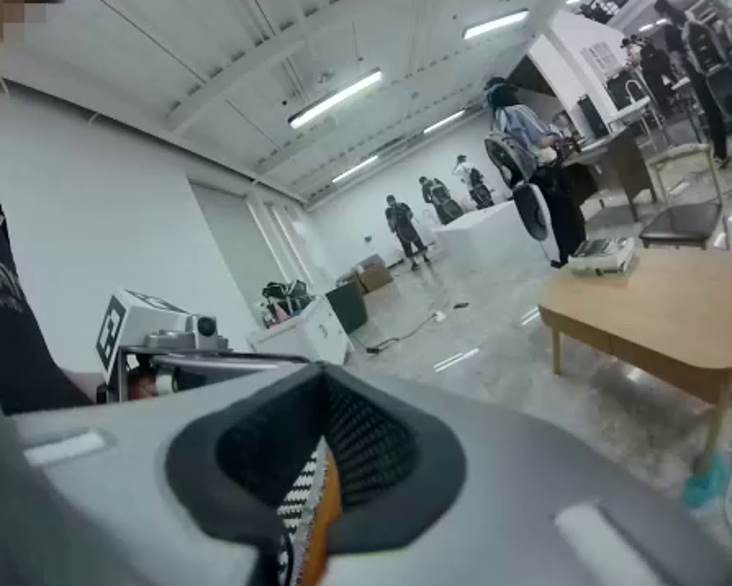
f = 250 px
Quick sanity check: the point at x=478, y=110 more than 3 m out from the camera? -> yes
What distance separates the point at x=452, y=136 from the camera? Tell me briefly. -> 4.95 m.
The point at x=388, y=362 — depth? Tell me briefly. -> About 2.32 m from the camera.
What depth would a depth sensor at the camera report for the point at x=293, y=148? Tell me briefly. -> I'd say 3.25 m.
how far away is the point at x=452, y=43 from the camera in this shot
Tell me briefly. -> Roughly 2.47 m from the viewpoint.
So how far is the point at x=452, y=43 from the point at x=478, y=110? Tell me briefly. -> About 2.80 m apart.
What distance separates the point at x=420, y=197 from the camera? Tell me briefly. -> 5.32 m or so.
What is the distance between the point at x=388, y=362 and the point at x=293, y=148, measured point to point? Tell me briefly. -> Approximately 3.28 m.
